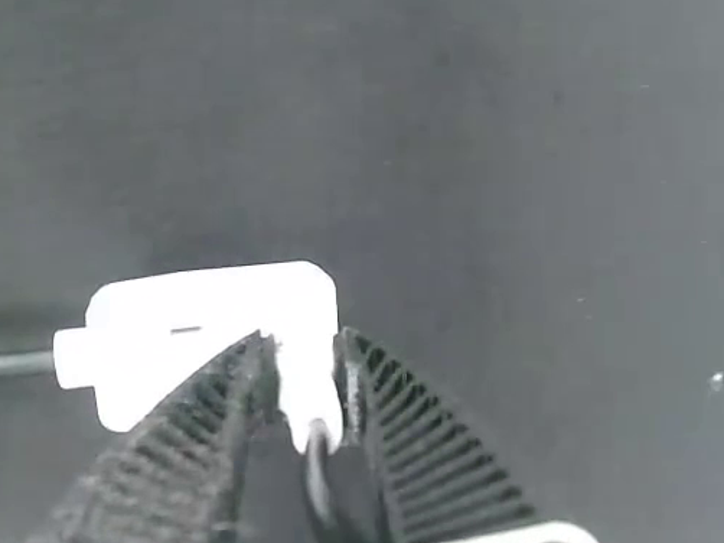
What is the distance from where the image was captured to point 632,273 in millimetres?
238

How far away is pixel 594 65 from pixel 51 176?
0.179m

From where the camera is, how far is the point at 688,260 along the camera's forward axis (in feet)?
0.823

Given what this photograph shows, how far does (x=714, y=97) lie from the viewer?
0.257m

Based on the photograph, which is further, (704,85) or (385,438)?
(704,85)

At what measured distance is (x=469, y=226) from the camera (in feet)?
0.677

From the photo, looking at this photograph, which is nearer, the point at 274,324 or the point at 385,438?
the point at 385,438

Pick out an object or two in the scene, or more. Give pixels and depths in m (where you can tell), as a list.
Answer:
- white outlet socket (209,325): 0.137 m
- small white plug (310,399)

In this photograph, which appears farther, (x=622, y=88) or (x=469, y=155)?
(x=622, y=88)

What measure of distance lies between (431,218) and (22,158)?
0.366 ft

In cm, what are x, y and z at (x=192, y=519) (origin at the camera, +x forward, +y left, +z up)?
(8.5, 2.2, -3.2)

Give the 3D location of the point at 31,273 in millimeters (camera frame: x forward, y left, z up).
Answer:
(148, 75, 0)

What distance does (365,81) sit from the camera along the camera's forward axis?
0.617 ft

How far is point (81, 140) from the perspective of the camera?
15.3 cm

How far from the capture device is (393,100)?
0.635 ft

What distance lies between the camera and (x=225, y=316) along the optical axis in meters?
0.137

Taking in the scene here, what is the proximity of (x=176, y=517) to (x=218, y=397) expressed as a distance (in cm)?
2.7

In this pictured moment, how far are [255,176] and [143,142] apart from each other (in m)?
0.029
